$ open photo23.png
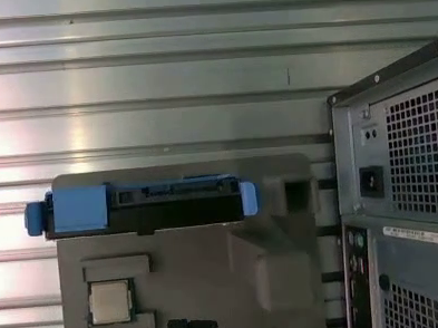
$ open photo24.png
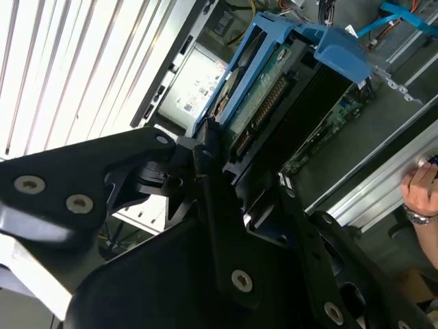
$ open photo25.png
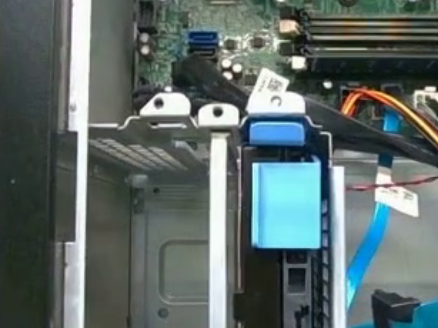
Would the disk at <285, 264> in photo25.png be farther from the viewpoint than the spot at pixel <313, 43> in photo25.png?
no
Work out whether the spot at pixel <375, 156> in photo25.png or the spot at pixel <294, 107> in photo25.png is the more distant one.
That would be the spot at pixel <375, 156> in photo25.png.
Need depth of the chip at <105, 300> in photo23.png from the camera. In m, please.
Around 0.346 m.
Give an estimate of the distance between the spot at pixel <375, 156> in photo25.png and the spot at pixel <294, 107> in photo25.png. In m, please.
roughly 0.110 m
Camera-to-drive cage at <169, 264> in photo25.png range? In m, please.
0.326 m or so.
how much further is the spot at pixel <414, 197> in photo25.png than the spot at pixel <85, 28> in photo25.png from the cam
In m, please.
By about 0.093 m.
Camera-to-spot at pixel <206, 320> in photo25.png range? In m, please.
The depth is 0.321 m.
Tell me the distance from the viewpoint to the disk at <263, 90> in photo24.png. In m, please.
0.128 m, roughly.
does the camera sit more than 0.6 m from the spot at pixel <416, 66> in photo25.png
no
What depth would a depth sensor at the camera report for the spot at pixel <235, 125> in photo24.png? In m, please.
Depth: 0.143 m.
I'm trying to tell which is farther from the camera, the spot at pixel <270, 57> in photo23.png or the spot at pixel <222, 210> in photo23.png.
The spot at pixel <270, 57> in photo23.png is further away.
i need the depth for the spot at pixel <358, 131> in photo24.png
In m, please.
Depth: 0.497 m.
